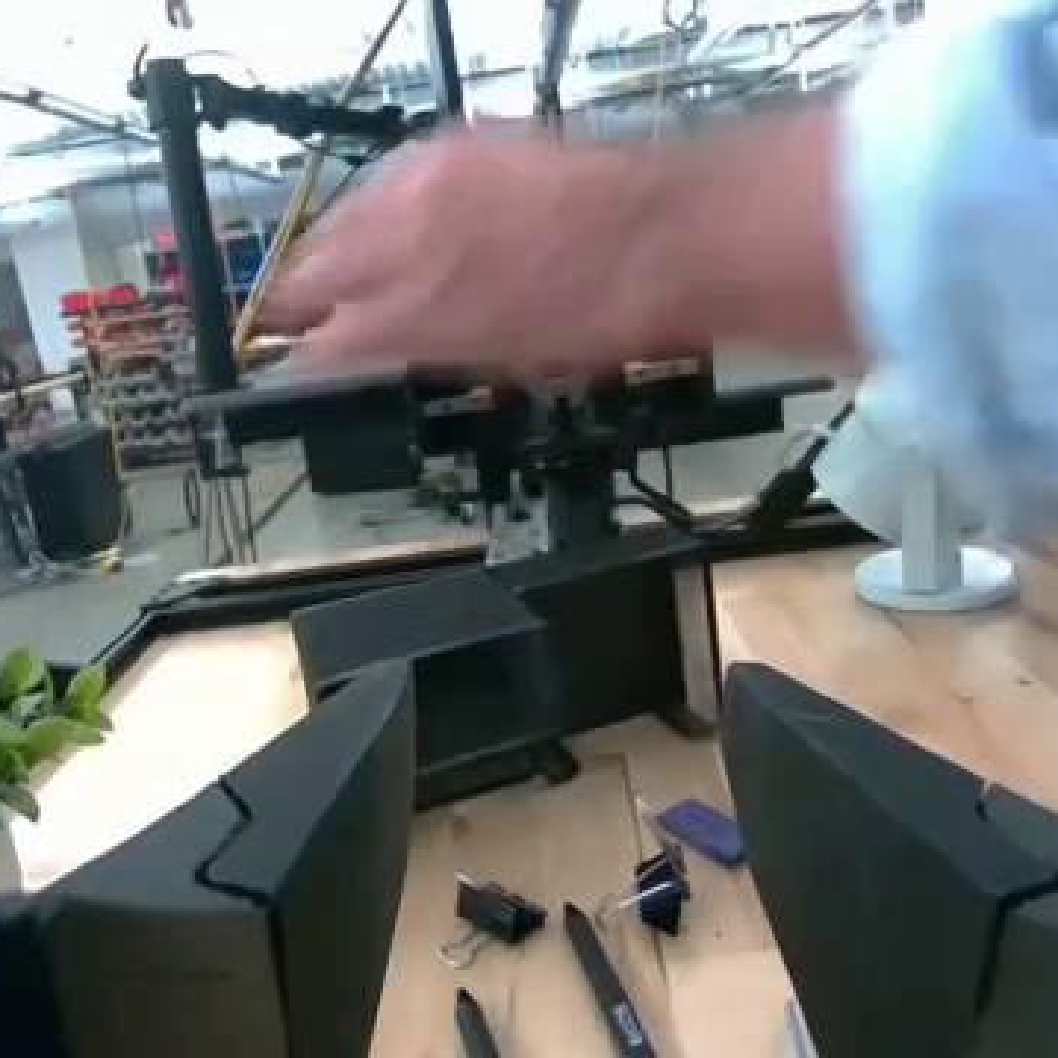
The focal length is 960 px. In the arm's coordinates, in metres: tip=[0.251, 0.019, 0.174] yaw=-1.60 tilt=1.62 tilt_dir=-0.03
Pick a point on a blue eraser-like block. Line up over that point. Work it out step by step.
Blue eraser-like block: at (696, 823)
Going straight down, the gripper lands: below the image
Error right in the image ~ 0.054 m
Error up in the image ~ 0.276 m
Image right, in the arm's axes = (cos(yaw), sin(yaw)) = (cos(-1.60), sin(-1.60)) = (-0.029, -1.000)
Image up, in the arm's axes = (-sin(yaw), cos(yaw)) = (1.000, -0.029)
Move = error right * image right + error up * image up = 0.054 * (-0.029, -1.000) + 0.276 * (1.000, -0.029) = (0.274, -0.062) m
Target = tip + move = (0.251, 0.019) + (0.274, -0.062) = (0.525, -0.043) m
Distance to move = sqrt(0.274**2 + (-0.062)**2) = 0.281 m
Already lined up (within 0.02 m)? 0.281 >= 0.02, so no
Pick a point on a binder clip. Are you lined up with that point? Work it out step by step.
Binder clip: at (499, 915)
Going straight down, the gripper lands: below the image
Error right in the image ~ -0.036 m
Error up in the image ~ 0.224 m
Image right, in the arm's axes = (cos(yaw), sin(yaw)) = (cos(-1.60), sin(-1.60)) = (-0.029, -1.000)
Image up, in the arm's axes = (-sin(yaw), cos(yaw)) = (1.000, -0.029)
Move = error right * image right + error up * image up = -0.036 * (-0.029, -1.000) + 0.224 * (1.000, -0.029) = (0.225, 0.030) m
Target = tip + move = (0.251, 0.019) + (0.225, 0.030) = (0.476, 0.049) m
Distance to move = sqrt(0.225**2 + 0.030**2) = 0.227 m
Lined up (within 0.02 m)? 0.227 >= 0.02, so no
